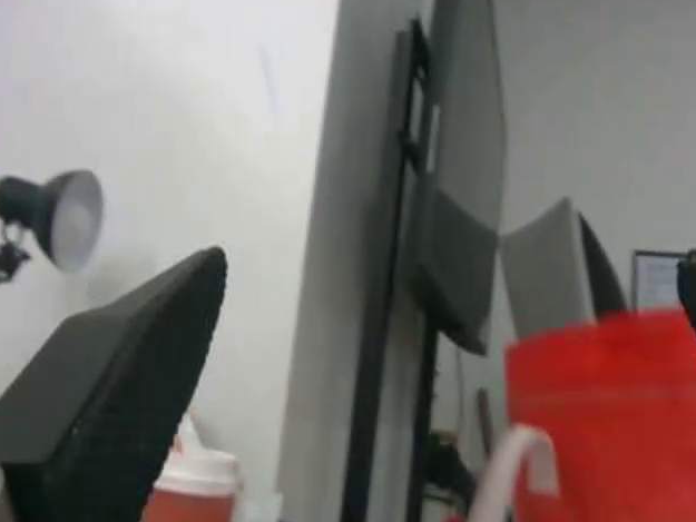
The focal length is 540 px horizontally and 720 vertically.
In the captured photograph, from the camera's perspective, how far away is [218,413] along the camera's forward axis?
3.057ft

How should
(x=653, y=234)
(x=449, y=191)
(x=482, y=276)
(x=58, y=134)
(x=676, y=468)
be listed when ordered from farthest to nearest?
1. (x=653, y=234)
2. (x=482, y=276)
3. (x=58, y=134)
4. (x=449, y=191)
5. (x=676, y=468)

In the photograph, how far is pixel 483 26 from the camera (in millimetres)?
1151

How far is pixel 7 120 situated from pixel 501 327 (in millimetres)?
2245

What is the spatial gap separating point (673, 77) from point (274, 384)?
2.604 m

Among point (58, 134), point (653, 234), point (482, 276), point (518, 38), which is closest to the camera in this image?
point (58, 134)

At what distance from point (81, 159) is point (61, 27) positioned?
0.245m

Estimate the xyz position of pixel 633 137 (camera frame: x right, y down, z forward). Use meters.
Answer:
(1.450, -0.473, 2.602)

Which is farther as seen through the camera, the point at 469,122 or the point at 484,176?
the point at 484,176

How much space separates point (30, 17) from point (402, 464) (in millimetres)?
1137

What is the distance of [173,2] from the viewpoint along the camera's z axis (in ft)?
3.652

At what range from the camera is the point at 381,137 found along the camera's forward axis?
1255 mm

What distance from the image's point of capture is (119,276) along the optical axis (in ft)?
3.446

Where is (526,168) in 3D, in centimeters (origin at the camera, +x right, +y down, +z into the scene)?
(94.5, -36.7, 277.5)

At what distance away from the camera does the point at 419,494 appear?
4.669 ft

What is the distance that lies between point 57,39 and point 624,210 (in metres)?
2.395

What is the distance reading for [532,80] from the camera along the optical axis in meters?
2.864

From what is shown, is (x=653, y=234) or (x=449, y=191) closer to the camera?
(x=449, y=191)

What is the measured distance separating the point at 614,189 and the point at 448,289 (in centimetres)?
204.4

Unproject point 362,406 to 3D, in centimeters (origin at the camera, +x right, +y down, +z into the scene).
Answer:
(2.9, 20.0, 98.7)

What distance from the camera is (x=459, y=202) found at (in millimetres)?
992

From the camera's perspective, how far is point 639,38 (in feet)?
8.853

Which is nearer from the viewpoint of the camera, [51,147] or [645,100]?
[51,147]
